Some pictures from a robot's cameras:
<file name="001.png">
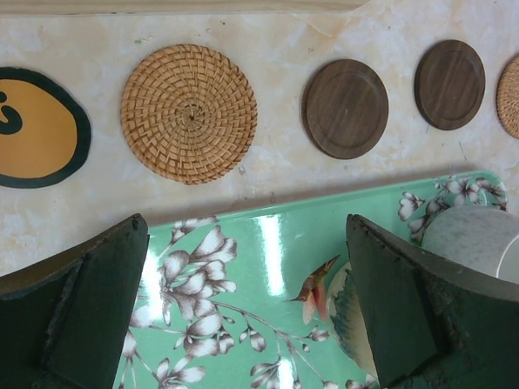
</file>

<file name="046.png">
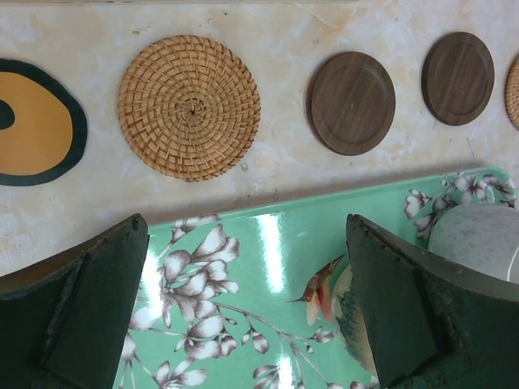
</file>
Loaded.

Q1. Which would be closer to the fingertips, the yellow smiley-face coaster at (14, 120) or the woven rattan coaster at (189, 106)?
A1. Comparing the yellow smiley-face coaster at (14, 120) with the woven rattan coaster at (189, 106), the fingertips are nearer to the woven rattan coaster.

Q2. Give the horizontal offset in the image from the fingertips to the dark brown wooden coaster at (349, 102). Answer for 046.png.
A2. Compared with the fingertips, the dark brown wooden coaster at (349, 102) sits off to the side by 8.9 centimetres to the right.

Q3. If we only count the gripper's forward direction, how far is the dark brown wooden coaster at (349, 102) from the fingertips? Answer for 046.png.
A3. Along where the gripper points, the separation between its tips and the dark brown wooden coaster at (349, 102) is 16.3 centimetres.

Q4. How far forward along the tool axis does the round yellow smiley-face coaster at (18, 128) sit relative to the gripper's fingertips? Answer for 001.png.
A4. Counting only the direction the gripper points, the round yellow smiley-face coaster at (18, 128) is ahead of the jaw tips by 9.5 centimetres.

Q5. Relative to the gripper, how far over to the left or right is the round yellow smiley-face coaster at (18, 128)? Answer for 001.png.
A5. The horizontal offset in the image from the tool tip to the round yellow smiley-face coaster at (18, 128) is 15.8 centimetres to the left.

